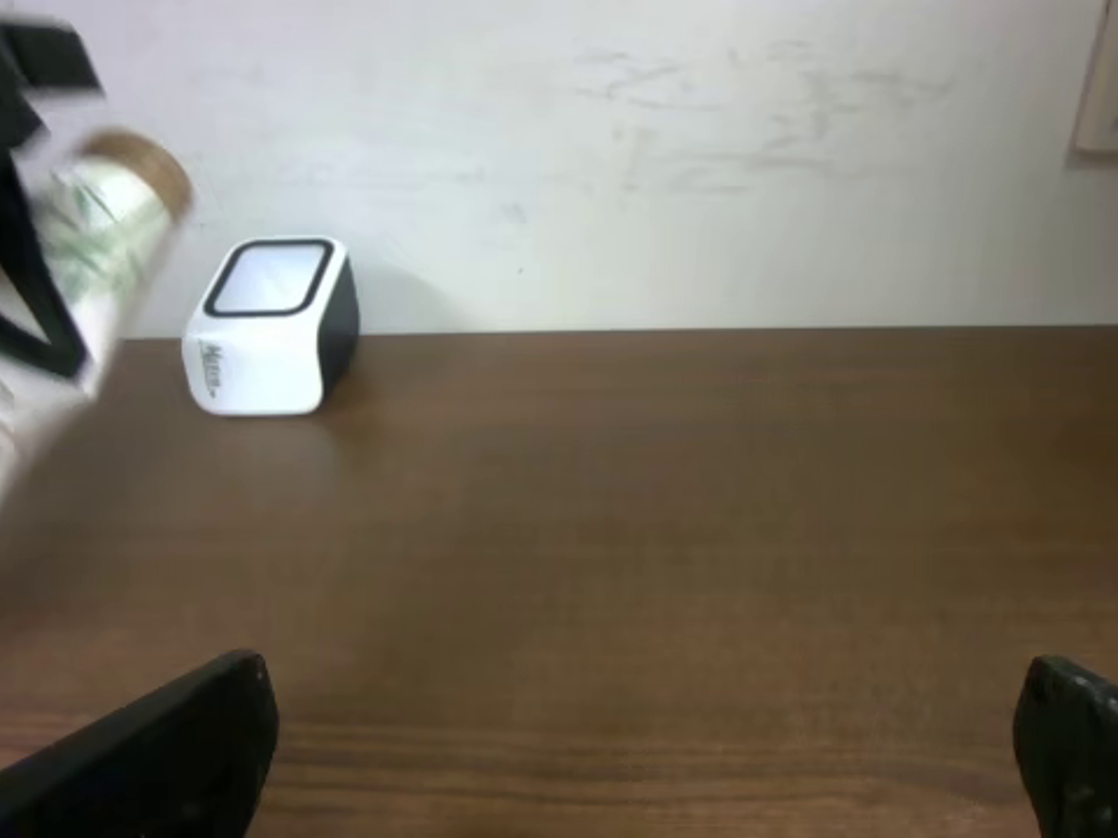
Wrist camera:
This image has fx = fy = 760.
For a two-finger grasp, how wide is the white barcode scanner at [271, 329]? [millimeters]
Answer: That'd be about 115mm.
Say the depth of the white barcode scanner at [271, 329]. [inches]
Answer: About 19.3in from the camera.
